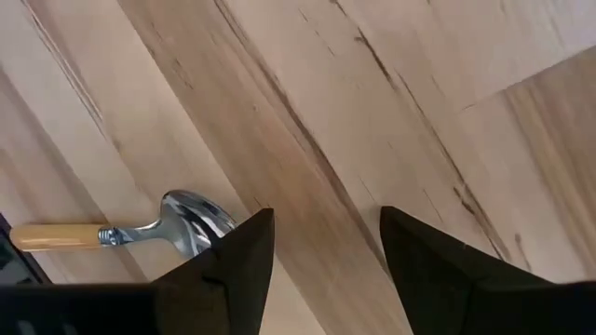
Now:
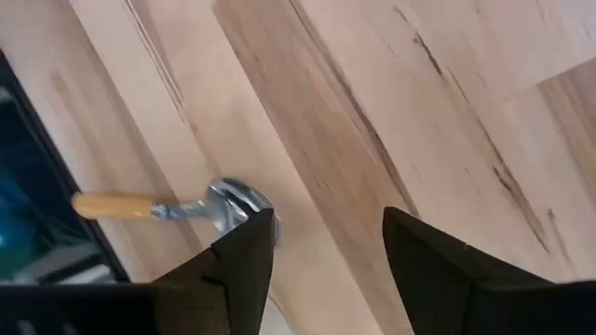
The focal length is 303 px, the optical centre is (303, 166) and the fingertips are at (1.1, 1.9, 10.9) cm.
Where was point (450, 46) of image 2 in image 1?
[398, 44]
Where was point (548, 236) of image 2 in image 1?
[514, 260]
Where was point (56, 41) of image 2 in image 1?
out of view
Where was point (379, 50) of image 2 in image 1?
[317, 51]
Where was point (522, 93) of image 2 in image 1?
[484, 101]
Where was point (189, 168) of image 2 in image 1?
[120, 192]
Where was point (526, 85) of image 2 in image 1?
[488, 92]
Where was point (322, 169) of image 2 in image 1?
[264, 190]
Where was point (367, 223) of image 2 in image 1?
[317, 247]
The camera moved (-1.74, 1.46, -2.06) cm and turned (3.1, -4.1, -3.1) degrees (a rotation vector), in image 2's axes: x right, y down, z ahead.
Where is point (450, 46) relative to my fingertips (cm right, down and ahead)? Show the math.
Match in image 1: (398, 44)
Lens distortion: small
Without the rotation = (398, 44) rotated by (-3.1, 4.1, 3.1) degrees = (426, 66)
Parallax in x = 426 - 450 = -24 px
Pixels from centre = 426 - 303 = 123 px
Depth = (focal length × move right - pixels from centre × move ahead) / parallax = (303 × (-1.74) - 123 × (-2.06)) / (-24) = (-527.22 - (-253.38)) / (-24) = -273.84 / (-24) = 11.4 cm
Right of the camera = (x - centre x) × depth / focal length = (450 - 303) × 11.4 / 303 = 5.5 cm
Down from the camera = (y - centre y) × depth / focal length = (46 - 166) × 11.4 / 303 = -4.5 cm
Offset = (right, down, depth) - fingertips = (5.5, -4.5, 11.4) - (1.1, 1.9, 10.9) = (4.4, -6.4, 0.5) cm
Between the fingers? no
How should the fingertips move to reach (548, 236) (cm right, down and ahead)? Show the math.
Match in image 1: (514, 260)
Lens distortion: small
Without the rotation = (514, 260) rotated by (-3.1, 4.1, 3.1) degrees = (546, 297)
Parallax in y = 297 - 236 = 61 px
Pixels from centre = 297 - 166 = 131 px
Depth = (focal length × move down - pixels from centre × move ahead) / parallax = (303 × 1.46 - 131 × (-2.06)) / 61 = (442.38 - (-269.86)) / 61 = 712.24 / 61 = 11.7 cm
Right of the camera ≈ 9.6 cm
Down from the camera ≈ 2.8 cm
Offset = (right, down, depth) - fingertips = (9.6, 2.8, 11.7) - (1.1, 1.9, 10.9) = (8.5, 0.9, 0.8) cm
Between the fingers? no
